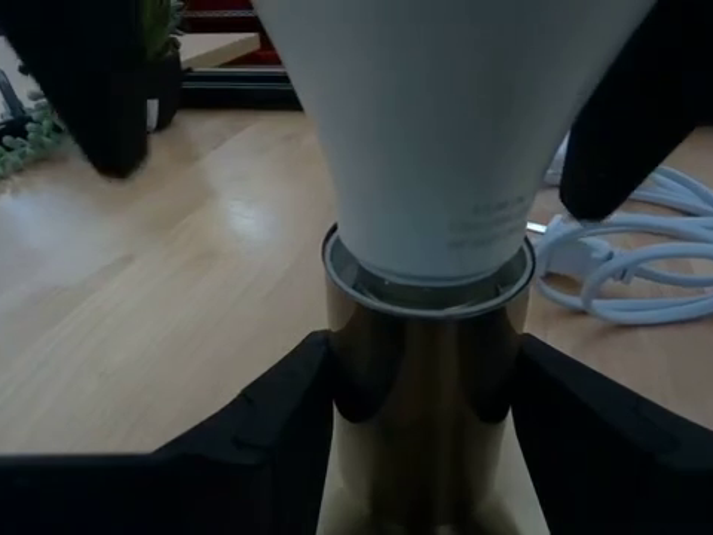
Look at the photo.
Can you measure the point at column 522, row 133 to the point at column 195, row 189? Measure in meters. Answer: About 0.277 meters
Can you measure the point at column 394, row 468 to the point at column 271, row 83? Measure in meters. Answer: About 0.425 meters
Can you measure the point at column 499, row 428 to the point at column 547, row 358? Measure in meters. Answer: About 0.021 meters
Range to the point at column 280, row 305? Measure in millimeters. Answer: About 201 millimeters
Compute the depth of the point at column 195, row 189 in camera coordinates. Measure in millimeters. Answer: About 305 millimeters
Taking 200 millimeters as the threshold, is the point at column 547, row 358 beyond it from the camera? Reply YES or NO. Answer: NO
